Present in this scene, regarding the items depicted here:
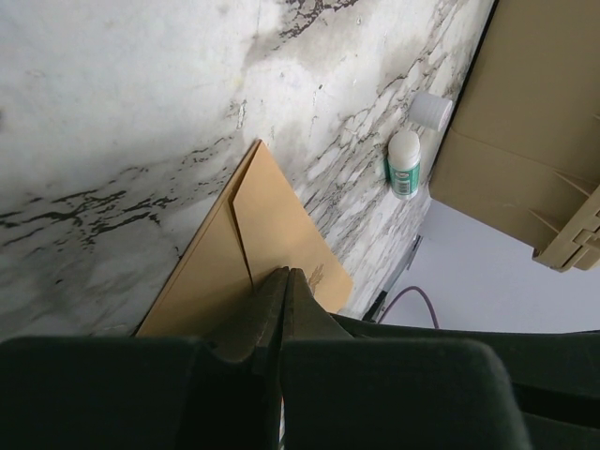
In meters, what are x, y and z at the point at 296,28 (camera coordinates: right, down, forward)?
(-0.002, -0.049, 0.089)

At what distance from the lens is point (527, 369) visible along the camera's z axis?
0.12m

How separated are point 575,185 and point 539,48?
0.449 ft

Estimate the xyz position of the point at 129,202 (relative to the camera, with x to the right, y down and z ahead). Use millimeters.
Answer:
(-32, -5, 68)

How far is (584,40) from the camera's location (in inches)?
11.83

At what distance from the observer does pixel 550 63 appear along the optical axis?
1.063 ft

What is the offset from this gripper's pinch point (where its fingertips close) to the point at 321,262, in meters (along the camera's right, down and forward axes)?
(0.016, -0.001, 0.049)

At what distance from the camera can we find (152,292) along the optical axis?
0.09 meters

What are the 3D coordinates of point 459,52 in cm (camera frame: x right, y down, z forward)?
(12.6, -14.3, 29.4)

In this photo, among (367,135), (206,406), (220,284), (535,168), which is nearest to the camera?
(206,406)

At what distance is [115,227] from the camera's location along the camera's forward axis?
6.8 centimetres

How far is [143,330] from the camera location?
0.286ft

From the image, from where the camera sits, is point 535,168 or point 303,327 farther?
point 535,168

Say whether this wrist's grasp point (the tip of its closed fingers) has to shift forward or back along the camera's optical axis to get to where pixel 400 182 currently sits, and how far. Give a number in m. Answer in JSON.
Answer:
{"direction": "forward", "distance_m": 0.092}

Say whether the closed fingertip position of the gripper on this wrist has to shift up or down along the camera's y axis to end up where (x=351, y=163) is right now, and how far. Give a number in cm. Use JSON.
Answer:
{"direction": "up", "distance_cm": 5.0}

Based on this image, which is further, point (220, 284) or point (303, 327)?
point (220, 284)

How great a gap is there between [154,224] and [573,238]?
44.6 centimetres

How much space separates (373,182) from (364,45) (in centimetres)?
10.9

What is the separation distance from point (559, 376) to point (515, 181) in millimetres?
350

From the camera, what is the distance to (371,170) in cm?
21.1

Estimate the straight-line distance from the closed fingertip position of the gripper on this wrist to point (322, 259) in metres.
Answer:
0.05

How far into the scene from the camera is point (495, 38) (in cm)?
34.0

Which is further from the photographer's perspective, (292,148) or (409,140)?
(409,140)

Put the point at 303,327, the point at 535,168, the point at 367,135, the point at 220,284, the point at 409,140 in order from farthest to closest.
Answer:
the point at 535,168 > the point at 409,140 > the point at 367,135 > the point at 220,284 > the point at 303,327

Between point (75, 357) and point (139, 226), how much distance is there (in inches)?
1.73

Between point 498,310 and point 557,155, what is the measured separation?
0.50 meters

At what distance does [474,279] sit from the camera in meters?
0.77
